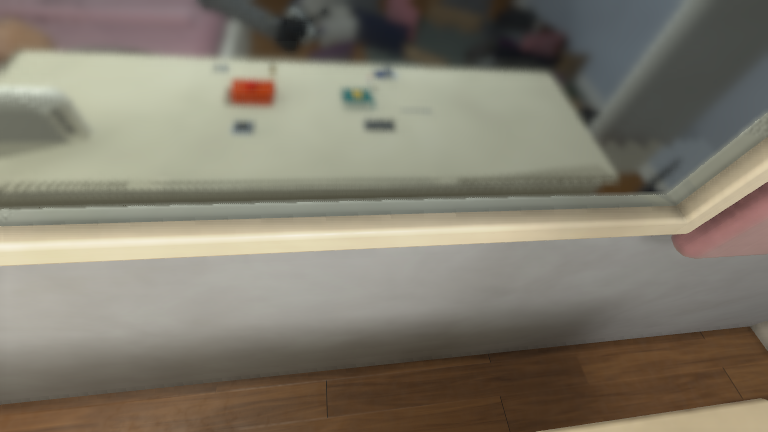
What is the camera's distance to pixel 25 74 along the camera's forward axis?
0.284 metres

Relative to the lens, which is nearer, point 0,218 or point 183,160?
point 183,160

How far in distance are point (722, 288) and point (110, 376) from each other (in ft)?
7.041

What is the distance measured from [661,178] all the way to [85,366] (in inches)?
60.21

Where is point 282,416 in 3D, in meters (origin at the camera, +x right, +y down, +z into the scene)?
(-0.408, 0.806, 1.397)

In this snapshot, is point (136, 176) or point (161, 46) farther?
point (136, 176)

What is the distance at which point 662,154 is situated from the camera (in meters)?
0.476

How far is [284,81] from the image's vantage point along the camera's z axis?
318mm

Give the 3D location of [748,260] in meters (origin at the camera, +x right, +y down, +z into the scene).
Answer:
(1.067, 0.130, 1.017)

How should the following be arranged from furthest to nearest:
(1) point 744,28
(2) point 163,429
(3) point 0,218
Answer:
(2) point 163,429, (3) point 0,218, (1) point 744,28

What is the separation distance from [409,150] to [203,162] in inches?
9.14

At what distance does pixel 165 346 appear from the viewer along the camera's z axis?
100.6 cm

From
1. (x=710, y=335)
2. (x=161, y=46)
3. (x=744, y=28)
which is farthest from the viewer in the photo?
(x=710, y=335)

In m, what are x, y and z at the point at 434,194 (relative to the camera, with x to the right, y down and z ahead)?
(0.071, -0.030, 0.486)

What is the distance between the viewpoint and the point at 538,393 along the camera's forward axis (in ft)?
5.135

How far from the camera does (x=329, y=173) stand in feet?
1.395

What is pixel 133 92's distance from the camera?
12.14 inches

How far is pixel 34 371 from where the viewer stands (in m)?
1.045

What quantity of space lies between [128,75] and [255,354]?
42.88 inches

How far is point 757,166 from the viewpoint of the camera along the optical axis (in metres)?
0.484

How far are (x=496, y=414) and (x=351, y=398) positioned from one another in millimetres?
627

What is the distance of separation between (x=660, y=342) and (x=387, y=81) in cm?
216.8

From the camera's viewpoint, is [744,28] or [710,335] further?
[710,335]
